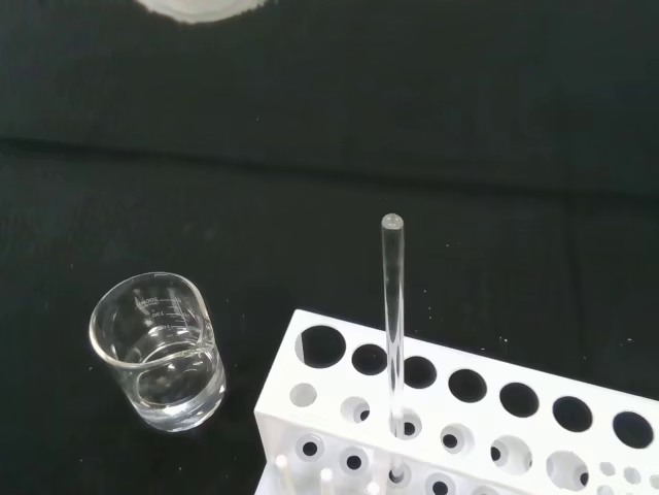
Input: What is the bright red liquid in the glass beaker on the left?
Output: The liquid is clear, not red.
Input: what is distance of the point at [354, 188] to the camera
Use a full sentence.
Output: The distance between the lens and the point at [354, 188] is 572 mm.
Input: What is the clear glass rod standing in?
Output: A white rack with round holes.
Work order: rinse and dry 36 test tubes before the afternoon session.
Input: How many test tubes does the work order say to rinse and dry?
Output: The work order says to rinse and dry 36 test tubes.
Input: depth from camera for the point seen at [392, 309]
Use a full sentence.
Output: Looking through the camera, the point seen at [392, 309] is about 259 mm away.
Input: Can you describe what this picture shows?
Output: A clear glass beaker holding some clear liquid sits on a black surface beside a white rack with round holes, which has a glass rod standing in it.
Input: Find the distance between the rack seen at [463, 411] and the camera. Use a full sentence.
Output: The range from the camera to the rack seen at [463, 411] is 345 mm.
